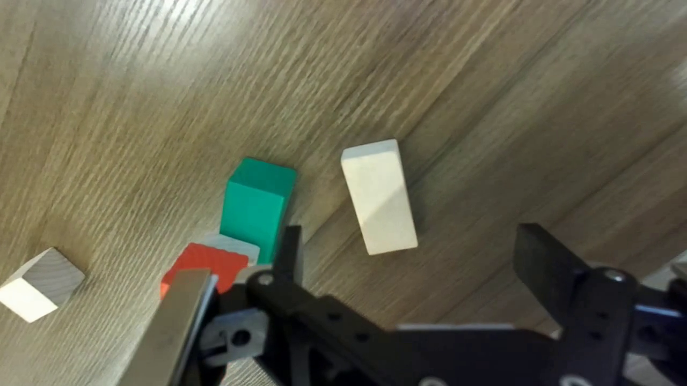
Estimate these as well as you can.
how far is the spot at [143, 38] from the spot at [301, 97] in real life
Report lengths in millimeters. 80 mm
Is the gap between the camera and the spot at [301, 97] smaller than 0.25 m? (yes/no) yes
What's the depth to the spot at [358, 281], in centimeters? 25.1 cm
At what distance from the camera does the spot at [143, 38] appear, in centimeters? 18.8 cm
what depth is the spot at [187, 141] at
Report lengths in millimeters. 214 mm
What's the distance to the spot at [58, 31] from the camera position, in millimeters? 190 mm
